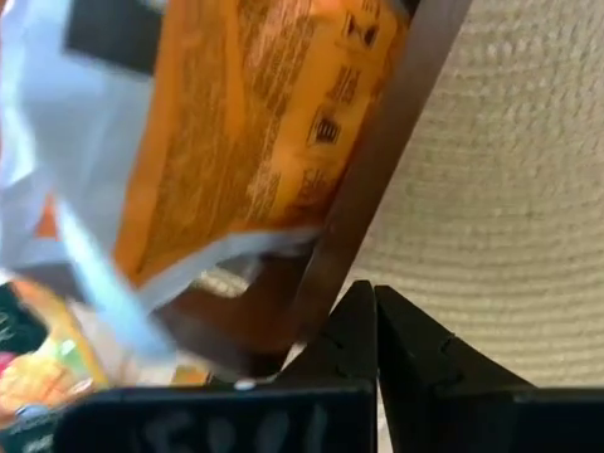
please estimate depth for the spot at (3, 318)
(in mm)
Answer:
That's 171mm.
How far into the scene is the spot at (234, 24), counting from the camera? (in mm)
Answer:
Maybe 63mm.
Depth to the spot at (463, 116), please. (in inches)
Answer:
About 4.5in.
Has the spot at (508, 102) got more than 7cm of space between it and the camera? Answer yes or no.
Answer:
Yes
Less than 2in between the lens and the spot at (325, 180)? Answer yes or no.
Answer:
No
